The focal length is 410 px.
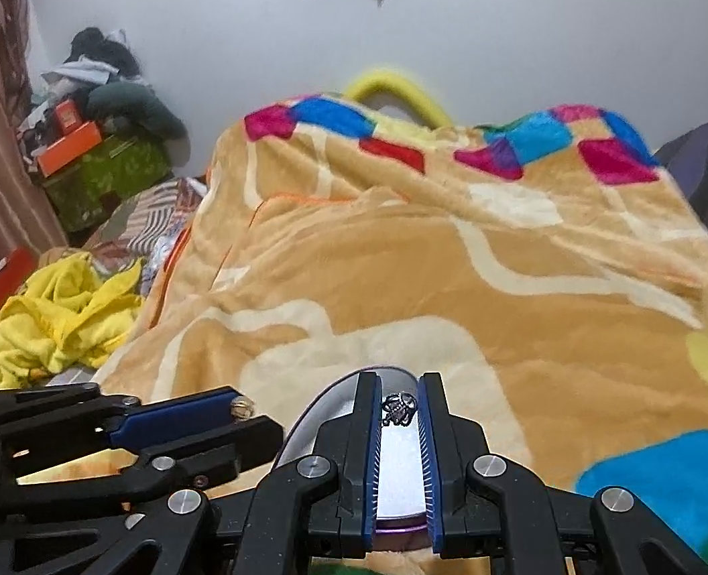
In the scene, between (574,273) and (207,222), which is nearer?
(574,273)

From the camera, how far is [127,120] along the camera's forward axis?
1.427 meters

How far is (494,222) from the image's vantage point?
1.565 feet

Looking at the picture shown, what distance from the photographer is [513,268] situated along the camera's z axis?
11.42 inches

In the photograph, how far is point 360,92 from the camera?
4.299 feet

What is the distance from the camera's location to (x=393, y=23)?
1.152 m

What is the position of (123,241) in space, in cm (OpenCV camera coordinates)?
(-63.1, -12.2, 99.9)

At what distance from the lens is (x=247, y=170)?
612 mm

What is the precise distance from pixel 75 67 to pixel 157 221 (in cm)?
103.4

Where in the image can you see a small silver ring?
[399,410]

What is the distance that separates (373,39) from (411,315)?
125.7 cm

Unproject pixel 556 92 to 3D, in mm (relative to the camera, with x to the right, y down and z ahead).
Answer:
(659, -652, 1143)

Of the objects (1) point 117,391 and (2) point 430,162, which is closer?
(1) point 117,391

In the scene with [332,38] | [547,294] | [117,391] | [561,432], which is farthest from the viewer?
[332,38]

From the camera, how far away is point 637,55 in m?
0.953

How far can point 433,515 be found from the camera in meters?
0.071

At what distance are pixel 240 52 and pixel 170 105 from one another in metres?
0.436

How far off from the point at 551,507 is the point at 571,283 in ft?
0.813
